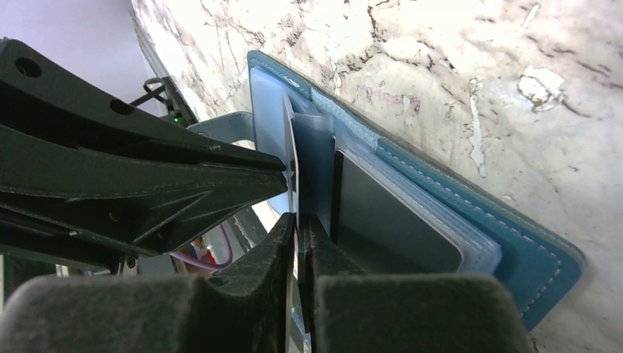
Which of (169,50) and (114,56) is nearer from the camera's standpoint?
(169,50)

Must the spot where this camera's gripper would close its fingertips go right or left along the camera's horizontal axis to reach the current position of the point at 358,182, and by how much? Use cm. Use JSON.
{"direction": "right", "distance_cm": 2.2}

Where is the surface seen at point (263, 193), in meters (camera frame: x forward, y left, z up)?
(0.161, 0.026, -0.008)

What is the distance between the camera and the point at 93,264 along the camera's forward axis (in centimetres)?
15.2

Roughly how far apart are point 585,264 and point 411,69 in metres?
0.059

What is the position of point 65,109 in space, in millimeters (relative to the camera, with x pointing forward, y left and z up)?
(122, 96, 27)

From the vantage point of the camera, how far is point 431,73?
0.264 feet

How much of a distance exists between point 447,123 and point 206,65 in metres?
0.224

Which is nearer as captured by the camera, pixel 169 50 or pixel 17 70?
pixel 17 70

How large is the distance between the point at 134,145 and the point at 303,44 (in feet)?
0.276

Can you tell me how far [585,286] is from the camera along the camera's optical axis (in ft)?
0.219

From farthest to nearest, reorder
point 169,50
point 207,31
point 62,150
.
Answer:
point 169,50 → point 207,31 → point 62,150

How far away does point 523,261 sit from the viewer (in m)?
0.072

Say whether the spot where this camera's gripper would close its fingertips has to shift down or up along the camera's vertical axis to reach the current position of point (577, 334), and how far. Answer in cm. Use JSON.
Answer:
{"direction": "down", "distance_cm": 1.7}

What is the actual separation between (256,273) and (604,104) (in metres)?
0.077

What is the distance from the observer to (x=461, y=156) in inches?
3.22

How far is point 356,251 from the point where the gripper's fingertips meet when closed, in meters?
0.036

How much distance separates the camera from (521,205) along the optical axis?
0.072 m

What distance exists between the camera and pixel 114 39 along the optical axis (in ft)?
1.842

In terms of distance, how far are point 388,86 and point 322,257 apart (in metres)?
0.054

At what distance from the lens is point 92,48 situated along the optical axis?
1.810 feet

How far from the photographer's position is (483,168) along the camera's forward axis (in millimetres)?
77

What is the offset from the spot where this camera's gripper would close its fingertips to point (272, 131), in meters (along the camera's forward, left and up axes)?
(0.016, 0.015, 0.043)

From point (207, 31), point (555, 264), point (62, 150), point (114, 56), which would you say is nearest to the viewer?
point (555, 264)

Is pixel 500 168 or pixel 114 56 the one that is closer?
pixel 500 168

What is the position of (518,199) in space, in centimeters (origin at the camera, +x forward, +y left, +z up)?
(7.3, -4.7, -0.5)

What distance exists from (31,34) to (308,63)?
1.966ft
